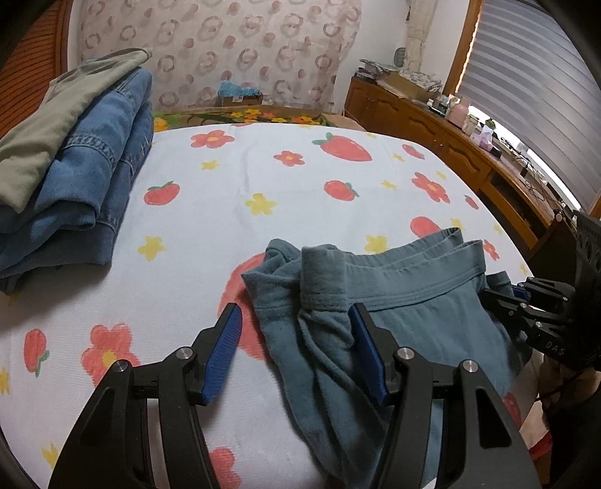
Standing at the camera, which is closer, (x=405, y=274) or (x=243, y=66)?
(x=405, y=274)

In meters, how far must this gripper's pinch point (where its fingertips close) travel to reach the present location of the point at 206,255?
0.069

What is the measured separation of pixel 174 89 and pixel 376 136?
172.2cm

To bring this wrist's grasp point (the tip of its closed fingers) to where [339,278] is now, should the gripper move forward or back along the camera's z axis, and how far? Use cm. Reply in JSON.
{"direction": "back", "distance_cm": 2.1}

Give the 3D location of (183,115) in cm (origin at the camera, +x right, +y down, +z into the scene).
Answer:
(-53.6, -66.7, 88.8)

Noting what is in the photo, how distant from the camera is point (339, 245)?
17.4 cm

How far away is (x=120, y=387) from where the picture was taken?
0.052m

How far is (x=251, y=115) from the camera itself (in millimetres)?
986

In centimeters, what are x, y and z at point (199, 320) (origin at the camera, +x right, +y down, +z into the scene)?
(-5.3, 3.7, 11.8)

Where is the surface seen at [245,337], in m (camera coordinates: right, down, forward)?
(-0.027, 0.045, 0.117)

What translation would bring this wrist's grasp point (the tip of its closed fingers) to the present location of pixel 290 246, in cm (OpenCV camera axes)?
(-0.3, -4.0, 2.3)

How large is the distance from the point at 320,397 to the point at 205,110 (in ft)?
4.098

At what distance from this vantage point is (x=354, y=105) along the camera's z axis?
1.697 metres

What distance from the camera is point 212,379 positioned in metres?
0.071

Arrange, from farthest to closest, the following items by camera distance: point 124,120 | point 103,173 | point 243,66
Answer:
point 243,66
point 124,120
point 103,173

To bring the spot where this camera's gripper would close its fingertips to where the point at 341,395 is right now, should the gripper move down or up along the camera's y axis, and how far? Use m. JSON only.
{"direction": "down", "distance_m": 0.030}

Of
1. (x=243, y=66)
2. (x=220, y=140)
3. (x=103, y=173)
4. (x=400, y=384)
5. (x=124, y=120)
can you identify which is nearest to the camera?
(x=400, y=384)

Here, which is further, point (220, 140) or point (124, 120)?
point (220, 140)

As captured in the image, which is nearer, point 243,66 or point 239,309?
point 239,309

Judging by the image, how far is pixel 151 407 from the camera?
8.0 centimetres

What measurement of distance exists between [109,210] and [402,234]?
0.243 metres

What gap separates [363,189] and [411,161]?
16.5cm

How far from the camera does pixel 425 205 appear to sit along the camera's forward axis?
242 mm

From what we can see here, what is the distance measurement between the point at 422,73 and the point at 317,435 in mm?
2197

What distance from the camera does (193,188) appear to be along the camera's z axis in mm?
186

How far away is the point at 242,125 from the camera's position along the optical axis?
289 mm

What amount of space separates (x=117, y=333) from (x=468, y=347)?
0.745ft
